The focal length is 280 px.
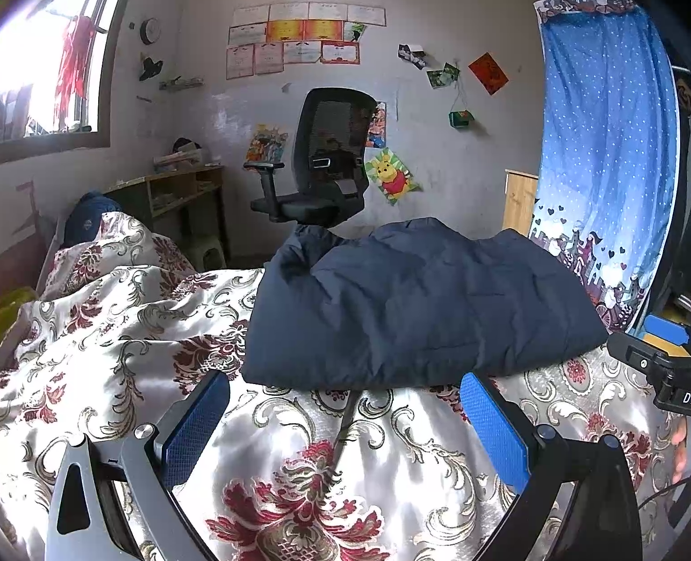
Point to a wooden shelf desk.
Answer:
[179, 197]

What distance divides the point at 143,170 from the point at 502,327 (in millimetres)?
1772

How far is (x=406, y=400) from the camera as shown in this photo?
12.06 inches

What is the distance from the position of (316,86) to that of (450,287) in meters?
1.908

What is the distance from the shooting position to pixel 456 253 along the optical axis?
0.356 meters

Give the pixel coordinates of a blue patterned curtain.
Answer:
[611, 170]

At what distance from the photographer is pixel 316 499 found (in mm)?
200

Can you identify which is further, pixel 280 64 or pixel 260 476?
pixel 280 64

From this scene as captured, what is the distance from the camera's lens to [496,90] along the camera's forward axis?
1705mm

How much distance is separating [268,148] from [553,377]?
1.974 meters

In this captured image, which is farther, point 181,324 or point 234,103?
point 234,103

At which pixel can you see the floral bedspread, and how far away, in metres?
(296, 463), 0.225 metres

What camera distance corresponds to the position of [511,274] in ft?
1.128

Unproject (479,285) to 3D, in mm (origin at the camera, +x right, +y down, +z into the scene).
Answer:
(168, 5, 316)

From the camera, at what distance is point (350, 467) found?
0.774 feet

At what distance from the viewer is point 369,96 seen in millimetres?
1024

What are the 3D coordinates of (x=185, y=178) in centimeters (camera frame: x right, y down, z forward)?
(-79.0, -51.5, 114.0)

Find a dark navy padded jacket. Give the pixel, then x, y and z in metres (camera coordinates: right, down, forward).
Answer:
(422, 305), at (0.085, 0.027, 0.296)

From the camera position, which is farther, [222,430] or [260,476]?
[222,430]

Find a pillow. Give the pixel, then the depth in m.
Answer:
(116,251), 0.495 m

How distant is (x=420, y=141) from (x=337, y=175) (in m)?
1.123

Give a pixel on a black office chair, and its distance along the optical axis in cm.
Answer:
(323,165), 107.0 cm

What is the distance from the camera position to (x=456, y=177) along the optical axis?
6.601ft
